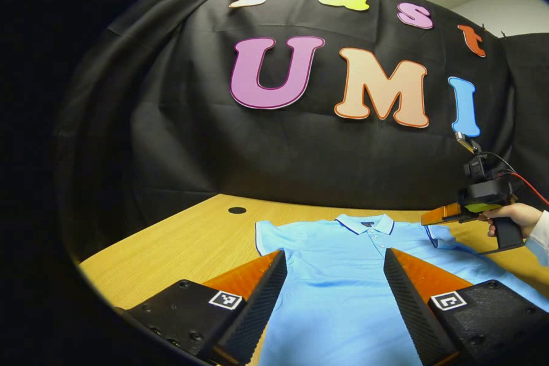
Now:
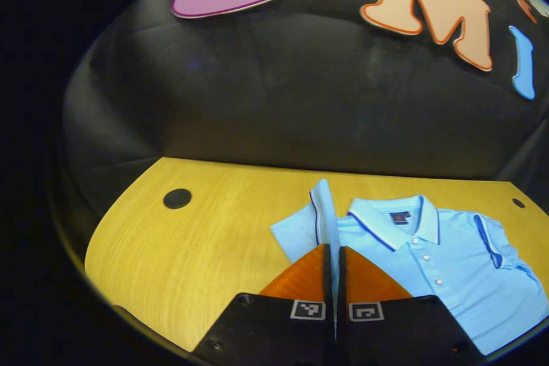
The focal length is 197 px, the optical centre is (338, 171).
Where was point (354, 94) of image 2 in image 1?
[337, 158]
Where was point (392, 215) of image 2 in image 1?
[362, 222]
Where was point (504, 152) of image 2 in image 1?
[462, 182]
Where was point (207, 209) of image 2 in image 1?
[256, 215]
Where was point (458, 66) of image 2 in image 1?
[400, 129]
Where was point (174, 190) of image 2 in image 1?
[234, 207]
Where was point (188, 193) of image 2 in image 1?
[244, 209]
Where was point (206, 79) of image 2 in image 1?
[257, 148]
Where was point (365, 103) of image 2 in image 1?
[344, 162]
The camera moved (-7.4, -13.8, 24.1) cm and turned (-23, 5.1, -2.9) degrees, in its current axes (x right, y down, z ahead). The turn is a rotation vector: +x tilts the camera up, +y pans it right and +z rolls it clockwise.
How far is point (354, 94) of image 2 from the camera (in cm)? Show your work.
Match in image 1: (337, 158)
Lens distortion: too large to triangulate
Depth by eye: about 30.2 cm
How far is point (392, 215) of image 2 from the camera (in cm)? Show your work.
Match in image 1: (362, 222)
Lens distortion: too large to triangulate
Depth by eye: about 30.4 cm
